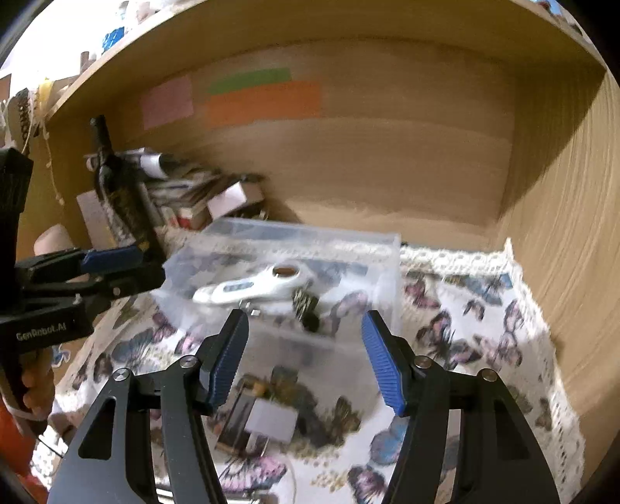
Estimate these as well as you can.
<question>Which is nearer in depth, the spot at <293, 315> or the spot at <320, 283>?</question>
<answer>The spot at <293, 315>.</answer>
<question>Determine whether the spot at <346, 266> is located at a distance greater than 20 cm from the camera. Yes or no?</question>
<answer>Yes.</answer>
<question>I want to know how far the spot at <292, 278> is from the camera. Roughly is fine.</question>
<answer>28 cm.</answer>
